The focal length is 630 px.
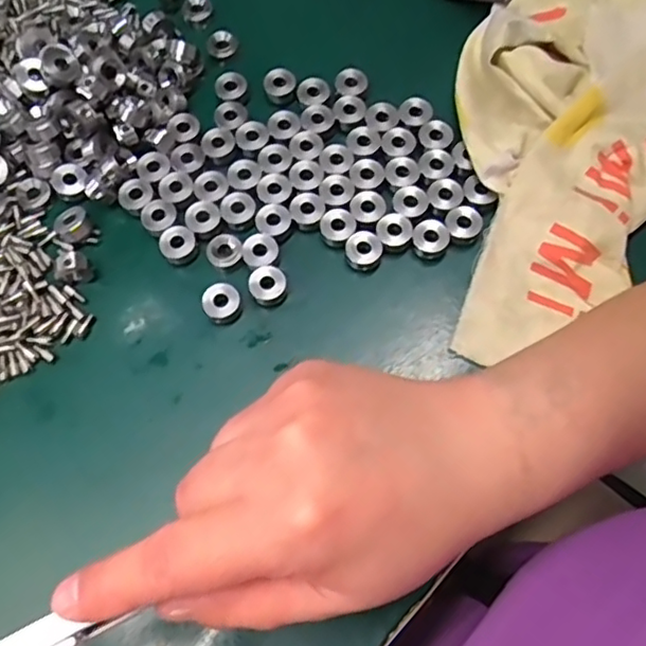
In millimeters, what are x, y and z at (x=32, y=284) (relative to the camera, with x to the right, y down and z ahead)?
(-158, -21, 343)

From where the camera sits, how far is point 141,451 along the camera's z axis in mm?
320

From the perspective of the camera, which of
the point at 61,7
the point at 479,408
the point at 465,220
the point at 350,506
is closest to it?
the point at 350,506

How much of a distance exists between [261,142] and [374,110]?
0.225 ft

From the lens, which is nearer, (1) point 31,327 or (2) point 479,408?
(2) point 479,408

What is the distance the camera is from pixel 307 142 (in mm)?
368

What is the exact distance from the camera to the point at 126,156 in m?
0.361

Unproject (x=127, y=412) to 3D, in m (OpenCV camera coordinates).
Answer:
(-0.100, 0.046, 0.325)

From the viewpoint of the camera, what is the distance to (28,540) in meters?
0.304

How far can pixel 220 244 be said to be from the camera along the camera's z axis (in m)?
0.346

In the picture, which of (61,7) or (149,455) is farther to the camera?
(61,7)

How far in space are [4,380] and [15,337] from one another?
0.076ft

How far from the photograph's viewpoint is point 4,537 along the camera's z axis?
0.998 ft

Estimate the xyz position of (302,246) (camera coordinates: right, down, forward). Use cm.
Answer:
(-1.1, -4.3, 35.1)

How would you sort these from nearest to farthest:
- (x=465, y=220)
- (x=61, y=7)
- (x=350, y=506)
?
(x=350, y=506), (x=465, y=220), (x=61, y=7)

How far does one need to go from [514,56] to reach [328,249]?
149mm

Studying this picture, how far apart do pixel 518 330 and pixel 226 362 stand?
15.3 centimetres

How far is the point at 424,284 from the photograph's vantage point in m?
0.342

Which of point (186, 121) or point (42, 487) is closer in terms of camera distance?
point (42, 487)

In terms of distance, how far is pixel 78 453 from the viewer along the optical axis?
31.9 centimetres

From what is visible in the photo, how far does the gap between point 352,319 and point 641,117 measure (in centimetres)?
19.4

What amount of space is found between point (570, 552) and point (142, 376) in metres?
0.222

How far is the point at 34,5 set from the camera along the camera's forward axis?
0.408 m
